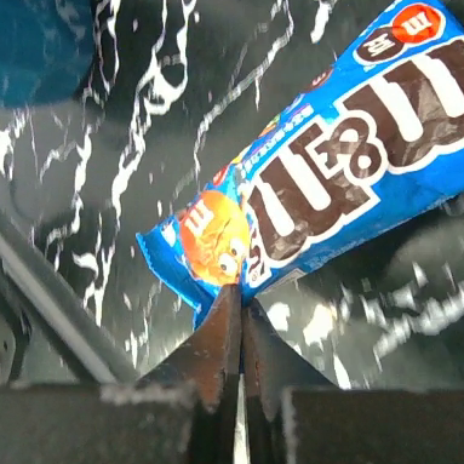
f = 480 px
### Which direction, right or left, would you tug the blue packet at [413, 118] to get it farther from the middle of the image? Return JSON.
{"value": "right"}

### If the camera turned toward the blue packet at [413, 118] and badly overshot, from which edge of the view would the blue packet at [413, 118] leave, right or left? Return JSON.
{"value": "left"}

